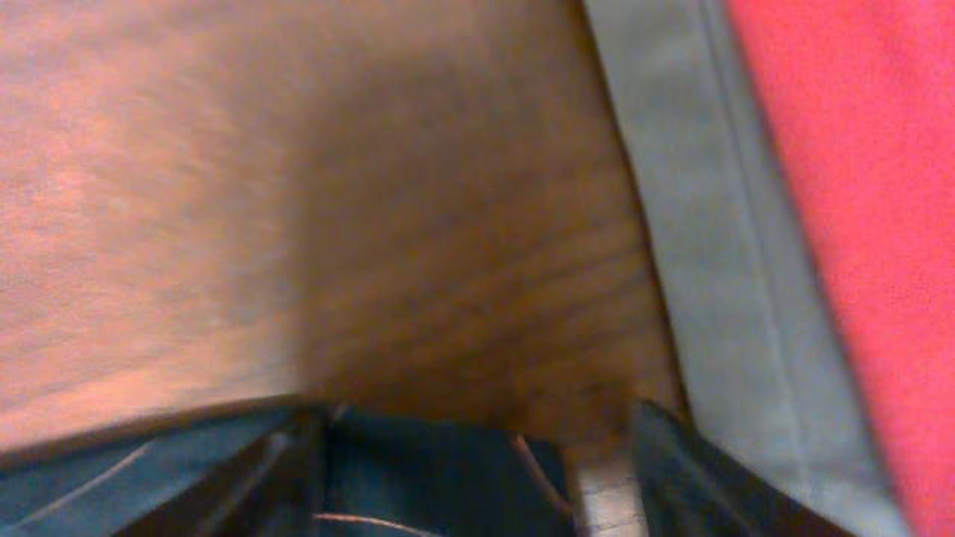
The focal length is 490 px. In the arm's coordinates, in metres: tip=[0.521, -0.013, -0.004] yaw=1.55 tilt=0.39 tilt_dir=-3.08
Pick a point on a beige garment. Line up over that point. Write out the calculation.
Beige garment: at (703, 224)
Spot straight below the gripper: (473, 434)
Gap right in the image ≈ 0.045 m
Gap up in the image ≈ 0.043 m
Image right, in the arm's axes = (cos(yaw), sin(yaw)) = (cos(1.55), sin(1.55)) = (0.021, 1.000)
Image up, in the arm's axes = (-sin(yaw), cos(yaw)) = (-1.000, 0.021)
Move = gap right × image right + gap up × image up = 0.045 × (0.021, 1.000) + 0.043 × (-1.000, 0.021) = (-0.042, 0.046) m
Target = tip + move = (0.521, -0.013) + (-0.042, 0.046) = (0.479, 0.033) m
Length of the move = √((-0.042)² + 0.046²) = 0.062 m
Lined up to begin with (within 0.02 m)? 0.062 ≥ 0.02, so no
